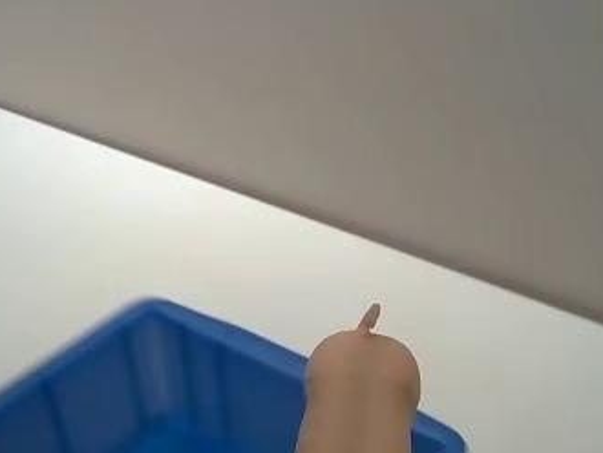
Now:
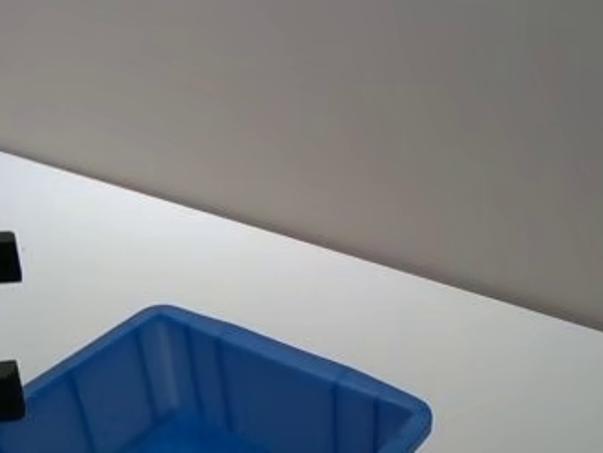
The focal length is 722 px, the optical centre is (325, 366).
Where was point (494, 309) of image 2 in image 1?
[517, 307]
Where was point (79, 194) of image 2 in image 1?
[61, 156]
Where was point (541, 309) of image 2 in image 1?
[568, 308]
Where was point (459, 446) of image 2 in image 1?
out of view
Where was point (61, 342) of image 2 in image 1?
[38, 328]
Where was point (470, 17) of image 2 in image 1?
out of view
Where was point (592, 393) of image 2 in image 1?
out of view
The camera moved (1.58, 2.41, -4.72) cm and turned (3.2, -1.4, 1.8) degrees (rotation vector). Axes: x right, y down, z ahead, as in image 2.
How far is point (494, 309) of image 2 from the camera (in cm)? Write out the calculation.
Match in image 1: (517, 307)
Lens distortion: small
Corrected for the turn = (517, 307) rotated by (-3.2, 1.4, -1.8) degrees = (534, 341)
Parallax in x = 534 - 494 = 40 px
Pixels from centre = 534 - 325 = 209 px
Depth = (focal length · move right - pixels from centre · move ahead) / parallax = (722 · 1.58 - 209 · (-4.72)) / 40 = (1140.76 - (-986.48)) / 40 = 2127.24 / 40 = 53.2 cm
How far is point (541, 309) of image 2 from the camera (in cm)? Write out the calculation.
Match in image 1: (568, 308)
Lens distortion: small
Corrected for the turn = (568, 308) rotated by (-3.2, 1.4, -1.8) degrees = (586, 340)
Parallax in x = 586 - 541 = 45 px
Pixels from centre = 586 - 325 = 261 px
Depth = (focal length · move right - pixels from centre · move ahead) / parallax = (722 · 1.58 - 261 · (-4.72)) / 45 = (1140.76 - (-1231.92)) / 45 = 2372.68 / 45 = 52.7 cm
